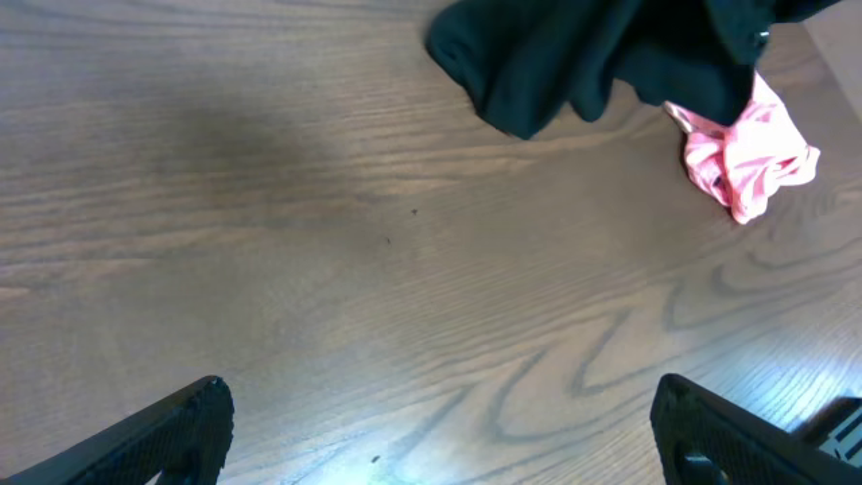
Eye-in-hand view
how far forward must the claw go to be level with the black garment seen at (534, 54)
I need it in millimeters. 419 mm
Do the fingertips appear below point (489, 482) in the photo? no
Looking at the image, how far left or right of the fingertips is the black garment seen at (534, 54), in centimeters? right 10.3 cm
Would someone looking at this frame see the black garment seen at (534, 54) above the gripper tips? yes
